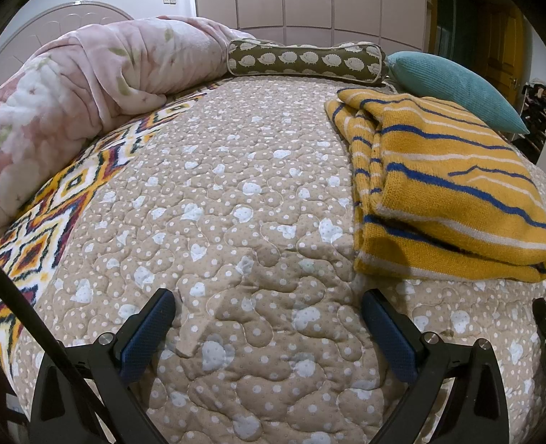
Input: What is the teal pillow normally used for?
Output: It is normally used to support or cushion the head or body while resting.
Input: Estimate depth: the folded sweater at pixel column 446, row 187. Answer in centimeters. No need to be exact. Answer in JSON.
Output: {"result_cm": 8}
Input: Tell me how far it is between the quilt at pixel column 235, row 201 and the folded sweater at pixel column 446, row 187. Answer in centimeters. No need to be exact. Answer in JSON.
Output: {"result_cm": 13}
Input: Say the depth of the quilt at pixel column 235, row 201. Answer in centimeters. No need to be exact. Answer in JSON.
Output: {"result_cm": 15}
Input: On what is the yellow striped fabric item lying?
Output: The yellow striped fabric item is lying on the beige dotted bedding.
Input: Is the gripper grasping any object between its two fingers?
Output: No, the gripper's fingers are open and no object is held between them.
